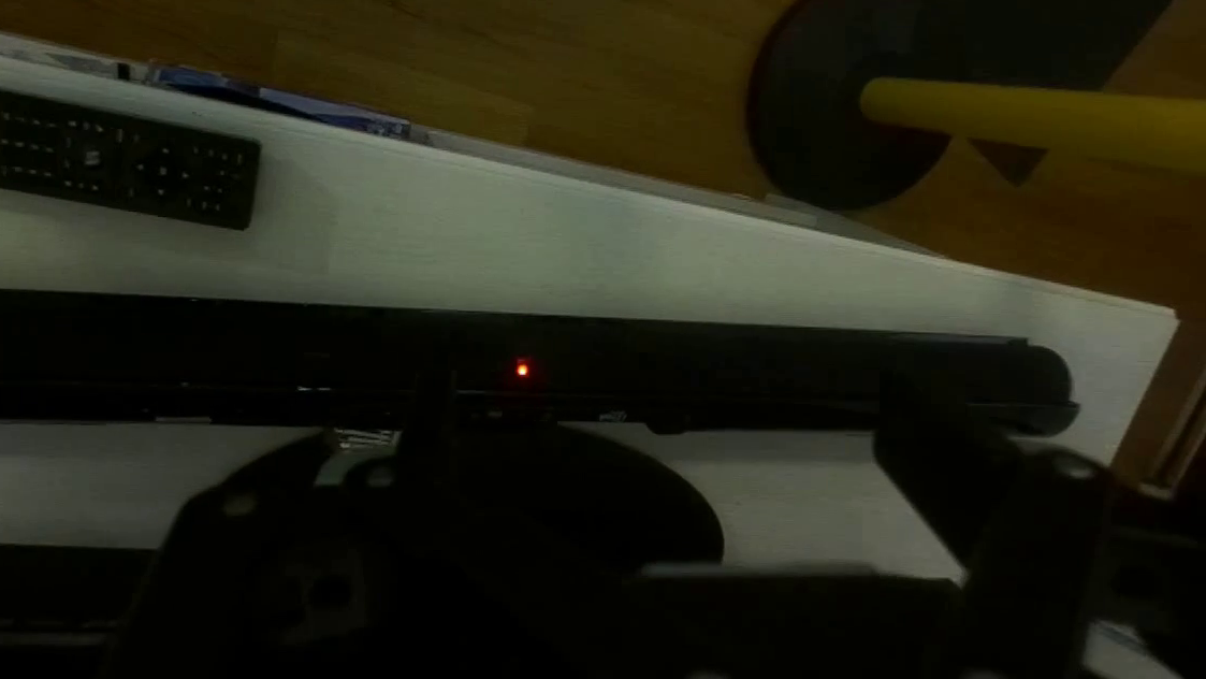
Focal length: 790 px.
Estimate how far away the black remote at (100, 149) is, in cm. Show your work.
True size ≈ 5.4 cm
Opposite edges: (91, 203), (108, 112)
Size in the image = √((108 − 91)² + (203 − 112)²) = 93 px
Depth = focal length × true size / size in the image = 790 × 5.4 / 93 = 45.9 cm
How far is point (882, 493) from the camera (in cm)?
65.1
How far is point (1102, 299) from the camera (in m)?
0.62
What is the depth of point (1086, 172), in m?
1.37
